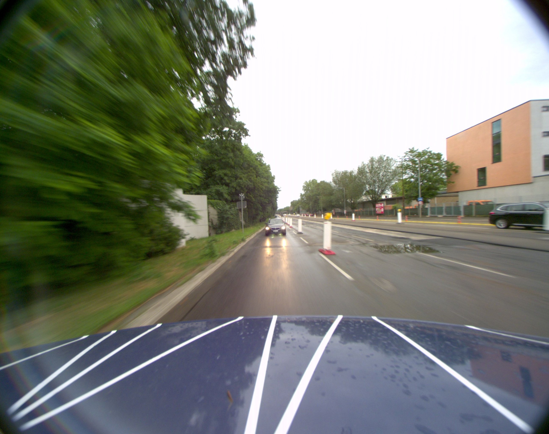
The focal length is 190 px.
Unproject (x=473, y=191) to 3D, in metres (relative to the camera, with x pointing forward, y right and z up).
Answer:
(31.55, 32.38, 4.53)

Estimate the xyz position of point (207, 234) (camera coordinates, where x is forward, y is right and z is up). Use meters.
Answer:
(19.50, -6.85, -1.54)

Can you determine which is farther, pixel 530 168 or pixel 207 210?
pixel 530 168

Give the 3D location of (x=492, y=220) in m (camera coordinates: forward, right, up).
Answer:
(12.81, 14.42, -0.12)

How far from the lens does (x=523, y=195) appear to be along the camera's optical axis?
25.0 m

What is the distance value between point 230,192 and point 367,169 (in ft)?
135

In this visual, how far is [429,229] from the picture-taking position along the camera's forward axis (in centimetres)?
1451

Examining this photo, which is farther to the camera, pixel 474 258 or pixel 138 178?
pixel 474 258

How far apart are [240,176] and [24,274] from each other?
22875 millimetres

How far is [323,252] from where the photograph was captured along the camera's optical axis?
25.2 feet

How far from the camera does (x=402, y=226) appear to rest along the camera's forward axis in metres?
19.0

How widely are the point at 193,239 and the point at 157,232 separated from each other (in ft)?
29.7

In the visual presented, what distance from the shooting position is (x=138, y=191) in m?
5.12

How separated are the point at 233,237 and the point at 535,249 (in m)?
15.6

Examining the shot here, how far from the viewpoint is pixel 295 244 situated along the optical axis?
1133 cm

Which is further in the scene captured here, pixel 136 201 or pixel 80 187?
pixel 136 201

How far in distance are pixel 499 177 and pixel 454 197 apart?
23.2 metres

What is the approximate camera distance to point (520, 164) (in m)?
25.1

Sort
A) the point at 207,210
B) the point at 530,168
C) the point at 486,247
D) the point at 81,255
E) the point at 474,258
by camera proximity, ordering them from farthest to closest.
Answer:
the point at 530,168
the point at 207,210
the point at 486,247
the point at 474,258
the point at 81,255

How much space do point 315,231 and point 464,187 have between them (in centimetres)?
3180

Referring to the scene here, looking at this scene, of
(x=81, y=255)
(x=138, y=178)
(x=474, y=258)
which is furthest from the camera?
(x=474, y=258)

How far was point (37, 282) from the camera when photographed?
3848 millimetres

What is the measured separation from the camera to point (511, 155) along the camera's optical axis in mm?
25974
